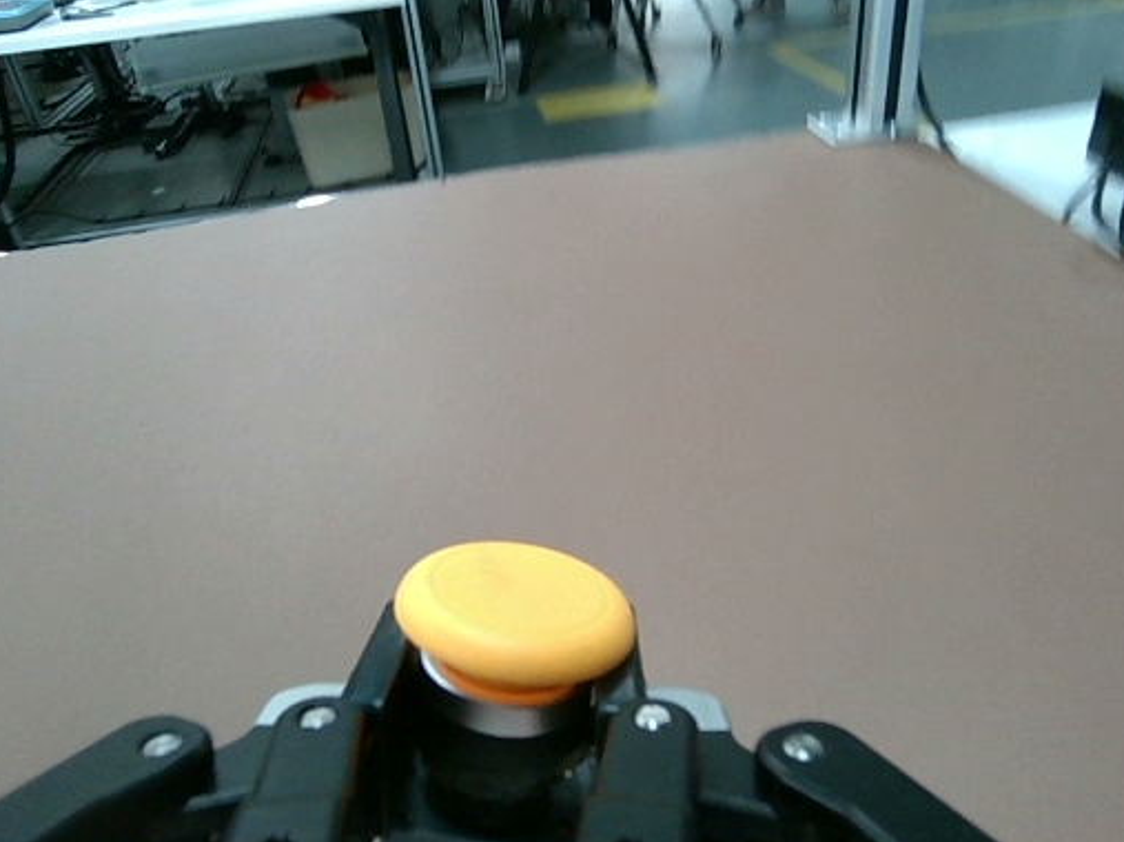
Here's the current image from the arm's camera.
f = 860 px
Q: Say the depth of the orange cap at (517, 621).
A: 126 millimeters
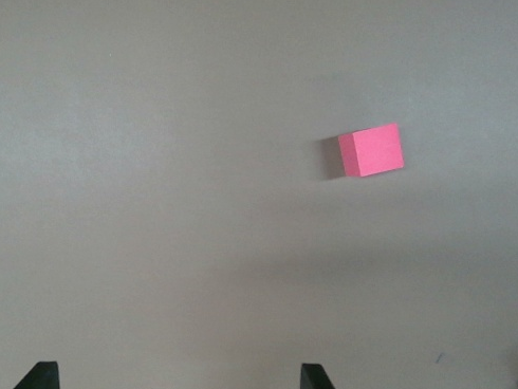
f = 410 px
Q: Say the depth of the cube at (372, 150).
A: 534 millimeters
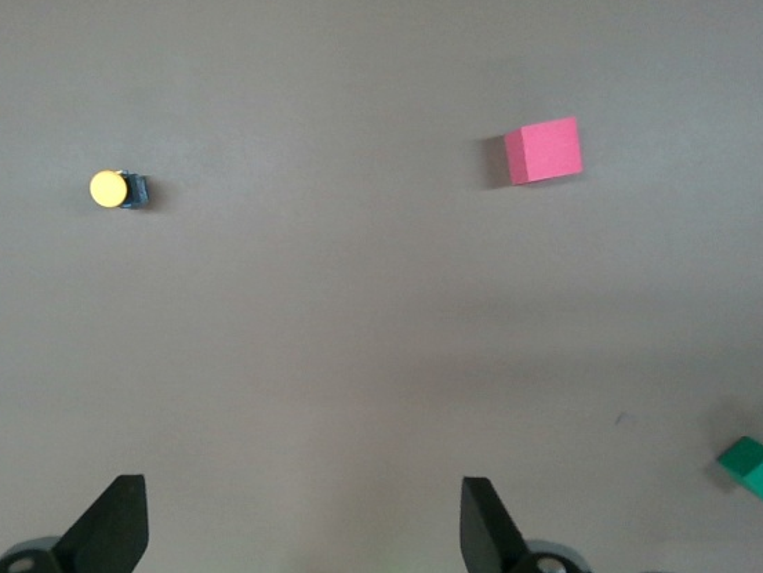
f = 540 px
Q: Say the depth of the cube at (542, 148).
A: 572 millimeters
